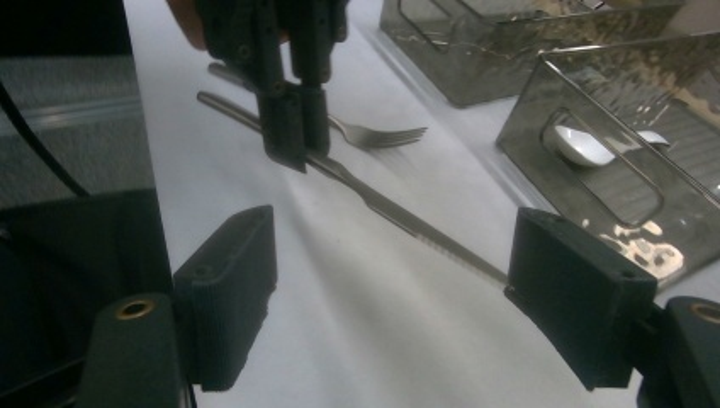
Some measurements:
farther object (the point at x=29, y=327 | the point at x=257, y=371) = the point at x=29, y=327
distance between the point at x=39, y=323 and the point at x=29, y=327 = 0.5 cm
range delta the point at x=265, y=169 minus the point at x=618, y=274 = 17.8 cm
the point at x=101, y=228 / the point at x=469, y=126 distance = 30.1 cm
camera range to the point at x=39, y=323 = 22.1 cm
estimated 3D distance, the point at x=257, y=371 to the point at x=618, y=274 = 15.3 cm
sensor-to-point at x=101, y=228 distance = 27.9 cm
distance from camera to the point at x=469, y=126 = 30.8 cm
